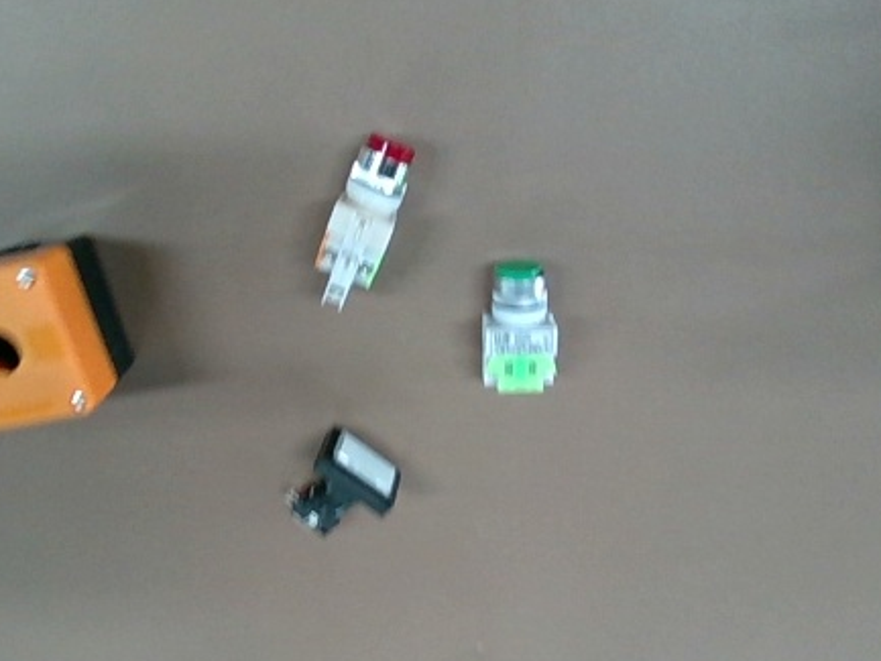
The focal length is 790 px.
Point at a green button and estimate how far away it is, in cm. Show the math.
Pixel: (519, 324)
Endpoints: (519, 261), (519, 393)
Apparent size = 393 - 261 = 132 px
Real size: about 6.9 cm
Distance = focal length * real size / apparent size = 790 * 6.9 / 132 = 41.3 cm
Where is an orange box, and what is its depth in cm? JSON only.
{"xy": [17, 332], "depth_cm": 37.4}
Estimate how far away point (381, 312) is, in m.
0.430
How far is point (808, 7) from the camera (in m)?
0.360
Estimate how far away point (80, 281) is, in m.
0.400
